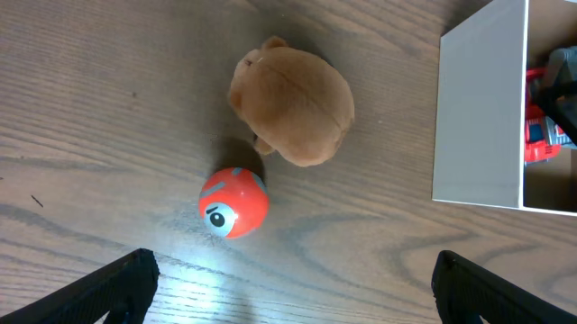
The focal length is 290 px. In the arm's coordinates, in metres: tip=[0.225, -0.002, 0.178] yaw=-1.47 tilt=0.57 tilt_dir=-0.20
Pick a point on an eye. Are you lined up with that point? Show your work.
Eye: at (219, 212)
Spot straight below the gripper: (255, 219)
Error right in the picture ≈ -0.029 m
Error up in the picture ≈ 0.006 m
Picture right, in the arm's axes = (cos(yaw), sin(yaw)) = (cos(-1.47), sin(-1.47)) = (0.101, -0.995)
Picture up, in the arm's axes = (-sin(yaw), cos(yaw)) = (0.995, 0.101)
Move = error right * picture right + error up * picture up = -0.029 * (0.101, -0.995) + 0.006 * (0.995, 0.101) = (0.003, 0.029) m
Goal = tip + move = (0.225, -0.002) + (0.003, 0.029) = (0.228, 0.027) m
Length of the move = sqrt(0.003^2 + 0.029^2) = 0.029 m
Lined up (within 0.02 m)? 0.029 >= 0.02, so no
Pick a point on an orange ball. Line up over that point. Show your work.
Orange ball: at (233, 202)
Spot straight below the gripper: (255, 219)
Error right in the picture ≈ -0.019 m
Error up in the picture ≈ 0.014 m
Picture right, in the arm's axes = (cos(yaw), sin(yaw)) = (cos(-1.47), sin(-1.47)) = (0.101, -0.995)
Picture up, in the arm's axes = (-sin(yaw), cos(yaw)) = (0.995, 0.101)
Move = error right * picture right + error up * picture up = -0.019 * (0.101, -0.995) + 0.014 * (0.995, 0.101) = (0.012, 0.020) m
Goal = tip + move = (0.225, -0.002) + (0.012, 0.020) = (0.237, 0.018) m
Length of the move = sqrt(0.012^2 + 0.020^2) = 0.023 m
Already lined up (within 0.02 m)? 0.023 >= 0.02, so no
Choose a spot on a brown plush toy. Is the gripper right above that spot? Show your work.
Brown plush toy: at (291, 95)
Spot straight below the gripper: (255, 219)
Error right in the picture ≈ 0.021 m
Error up in the picture ≈ 0.093 m
Picture right, in the arm's axes = (cos(yaw), sin(yaw)) = (cos(-1.47), sin(-1.47)) = (0.101, -0.995)
Picture up, in the arm's axes = (-sin(yaw), cos(yaw)) = (0.995, 0.101)
Move = error right * picture right + error up * picture up = 0.021 * (0.101, -0.995) + 0.093 * (0.995, 0.101) = (0.095, -0.012) m
Goal = tip + move = (0.225, -0.002) + (0.095, -0.012) = (0.320, -0.014) m
Length of the move = sqrt(0.095^2 + (-0.012)^2) = 0.096 m
Lined up (within 0.02 m)? 0.096 >= 0.02, so no
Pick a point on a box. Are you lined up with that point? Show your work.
Box: at (503, 40)
Spot straight below the gripper: (255, 219)
Error right in the picture ≈ 0.198 m
Error up in the picture ≈ 0.149 m
Picture right, in the arm's axes = (cos(yaw), sin(yaw)) = (cos(-1.47), sin(-1.47)) = (0.101, -0.995)
Picture up, in the arm's axes = (-sin(yaw), cos(yaw)) = (0.995, 0.101)
Move = error right * picture right + error up * picture up = 0.198 * (0.101, -0.995) + 0.149 * (0.995, 0.101) = (0.168, -0.182) m
Goal = tip + move = (0.225, -0.002) + (0.168, -0.182) = (0.393, -0.184) m
Length of the move = sqrt(0.168^2 + (-0.182)^2) = 0.248 m
Lined up (within 0.02 m)? 0.248 >= 0.02, so no
